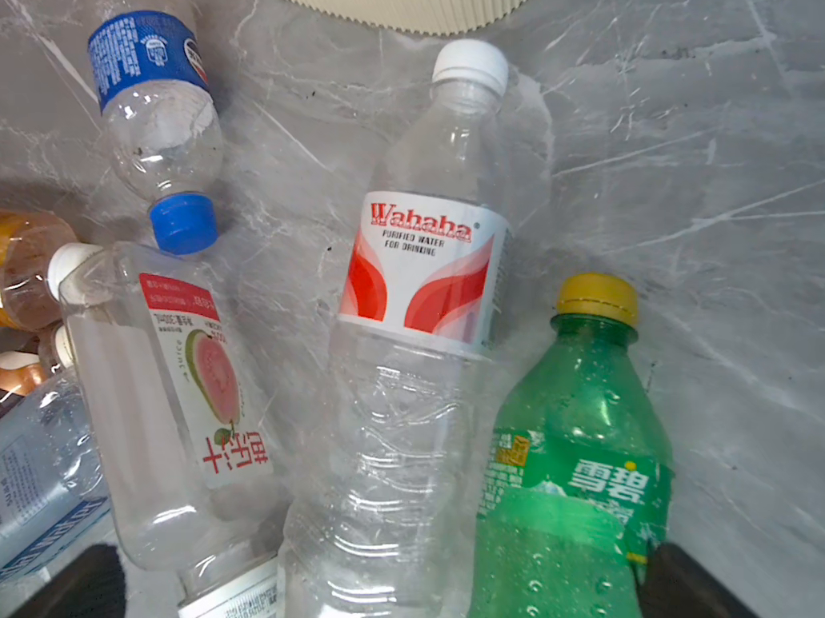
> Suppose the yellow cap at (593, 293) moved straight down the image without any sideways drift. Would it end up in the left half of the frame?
No.
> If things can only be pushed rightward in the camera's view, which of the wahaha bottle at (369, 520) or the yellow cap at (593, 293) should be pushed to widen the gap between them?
The yellow cap.
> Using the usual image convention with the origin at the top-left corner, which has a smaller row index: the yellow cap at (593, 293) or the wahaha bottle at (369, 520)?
The yellow cap.
